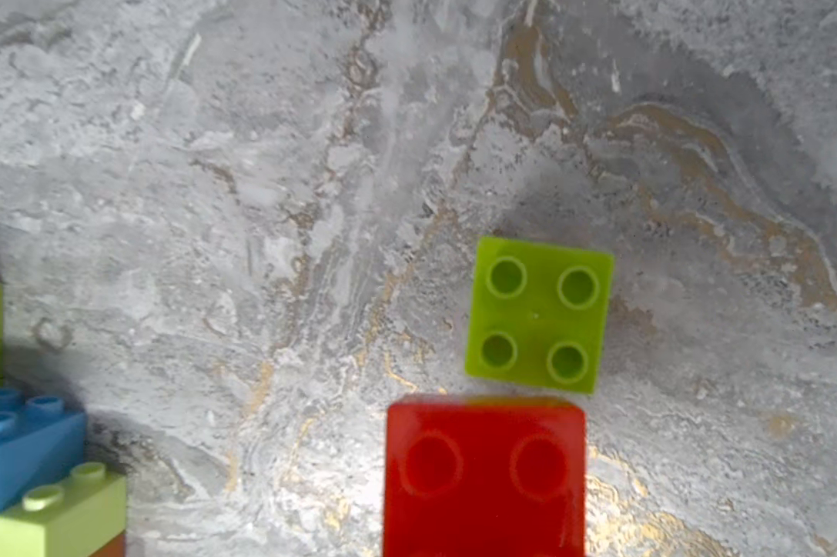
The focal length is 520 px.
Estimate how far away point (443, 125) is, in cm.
15.5
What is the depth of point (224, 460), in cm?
17.4
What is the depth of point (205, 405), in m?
0.17
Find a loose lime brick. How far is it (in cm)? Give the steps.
Location: (539, 316)
Edges: (471, 305), (605, 325)
Size in pixels = √((605 - 471)² + (325 - 305)²) = 135 px
True size ≈ 3.1 cm
Depth = focal length · true size / size in pixels = 520 · 3.1 / 135 = 11.9 cm
